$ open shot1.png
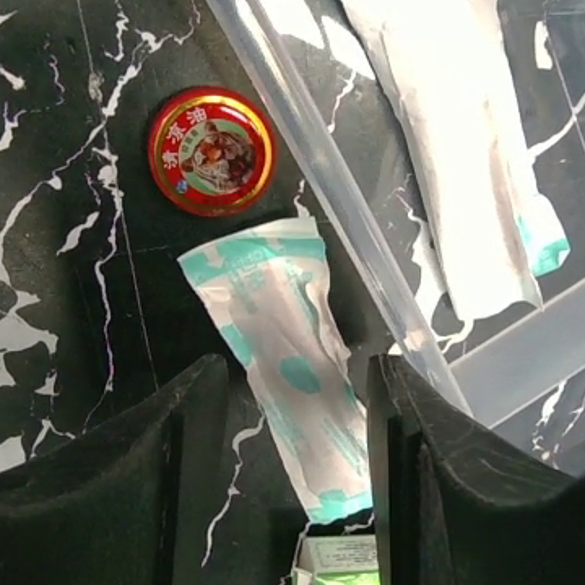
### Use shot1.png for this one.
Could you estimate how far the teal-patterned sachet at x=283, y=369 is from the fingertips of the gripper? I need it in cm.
0.9

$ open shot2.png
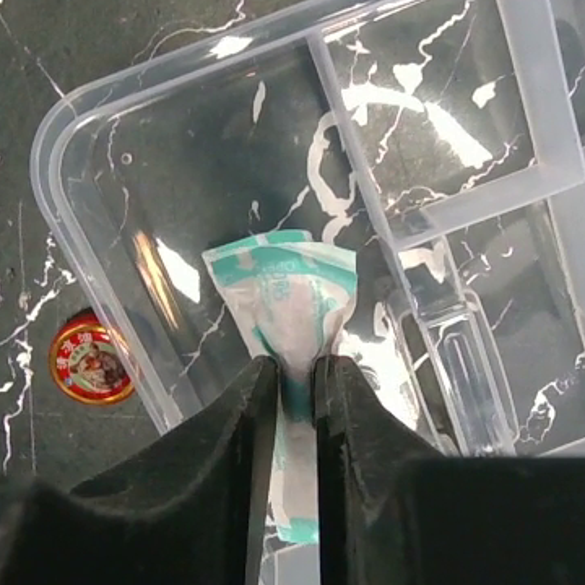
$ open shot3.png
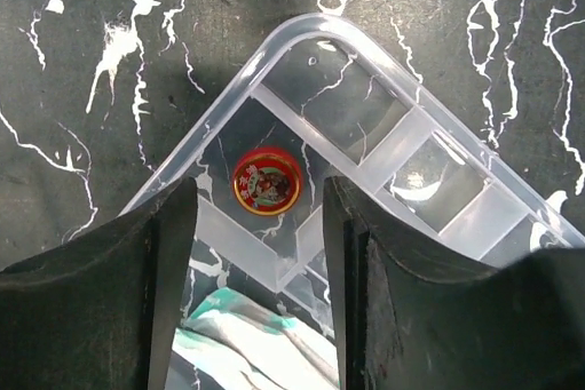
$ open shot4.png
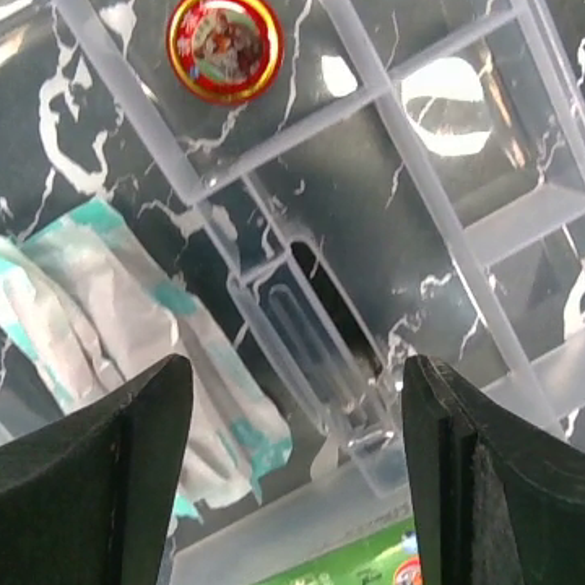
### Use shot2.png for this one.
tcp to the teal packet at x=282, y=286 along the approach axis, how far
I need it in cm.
1.2

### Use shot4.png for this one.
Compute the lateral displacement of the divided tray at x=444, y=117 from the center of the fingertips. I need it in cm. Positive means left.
-3.7

